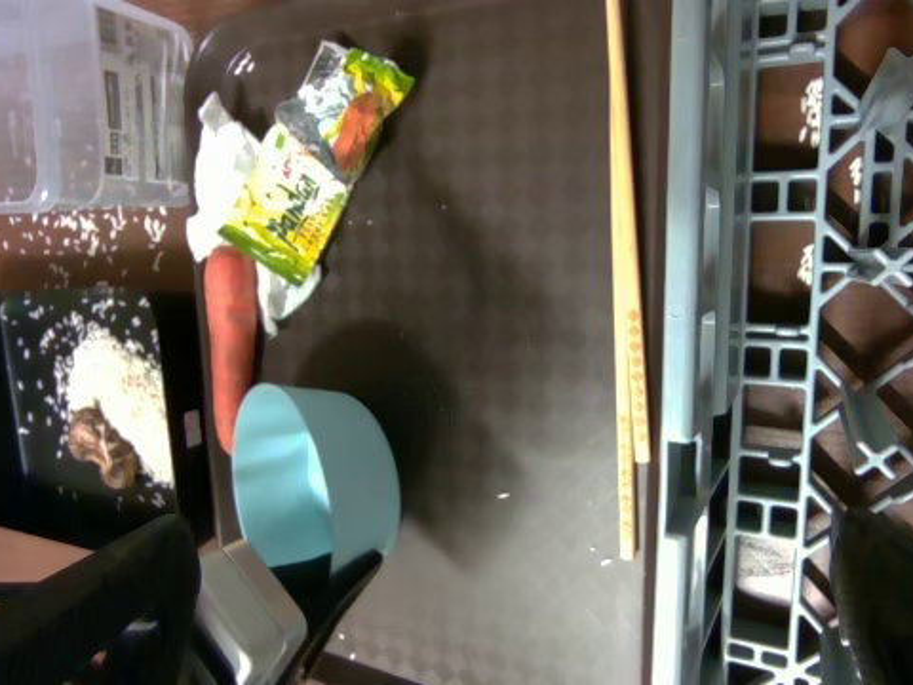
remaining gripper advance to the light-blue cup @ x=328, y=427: 18.7 cm
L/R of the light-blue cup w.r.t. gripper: left
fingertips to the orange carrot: 31.8 cm
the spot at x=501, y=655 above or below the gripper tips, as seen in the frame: below
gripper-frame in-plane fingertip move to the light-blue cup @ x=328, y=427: 9.5 cm left, 9.5 cm down
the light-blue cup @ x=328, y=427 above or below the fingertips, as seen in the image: above
